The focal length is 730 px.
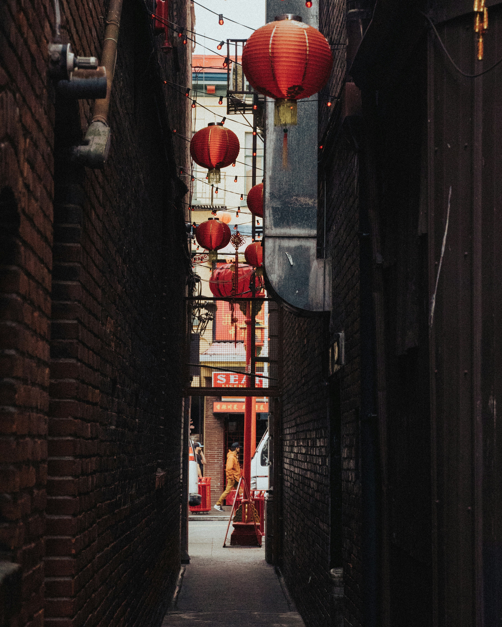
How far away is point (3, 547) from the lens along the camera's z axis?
92.5 inches

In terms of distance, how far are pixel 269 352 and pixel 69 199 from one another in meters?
10.5

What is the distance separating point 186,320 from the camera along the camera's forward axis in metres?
13.1

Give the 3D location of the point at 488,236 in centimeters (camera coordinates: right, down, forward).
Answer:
(112, -36, 342)

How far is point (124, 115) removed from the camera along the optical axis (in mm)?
4875

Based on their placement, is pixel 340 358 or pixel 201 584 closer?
pixel 340 358

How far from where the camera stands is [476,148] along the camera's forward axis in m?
3.49

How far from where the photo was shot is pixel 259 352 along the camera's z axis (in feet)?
47.9

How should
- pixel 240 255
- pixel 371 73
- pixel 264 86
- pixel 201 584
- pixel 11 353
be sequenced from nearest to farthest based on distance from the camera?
pixel 11 353
pixel 371 73
pixel 264 86
pixel 201 584
pixel 240 255

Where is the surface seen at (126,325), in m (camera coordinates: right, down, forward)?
(-0.87, 0.09, 5.09)

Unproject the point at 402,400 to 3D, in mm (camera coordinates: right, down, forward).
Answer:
(917, 530, 4406)

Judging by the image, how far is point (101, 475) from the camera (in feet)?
13.1

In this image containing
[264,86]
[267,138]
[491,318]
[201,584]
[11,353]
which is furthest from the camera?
[201,584]

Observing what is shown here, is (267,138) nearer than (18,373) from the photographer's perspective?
No

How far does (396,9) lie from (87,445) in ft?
9.43

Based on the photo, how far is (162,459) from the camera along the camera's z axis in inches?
335

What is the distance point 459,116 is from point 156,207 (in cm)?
418

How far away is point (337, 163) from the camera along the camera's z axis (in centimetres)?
684

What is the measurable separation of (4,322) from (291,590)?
9.08 meters

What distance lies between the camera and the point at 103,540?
402cm

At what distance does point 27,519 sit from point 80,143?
167 cm

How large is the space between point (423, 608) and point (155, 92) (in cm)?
463

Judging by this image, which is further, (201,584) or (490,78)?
(201,584)
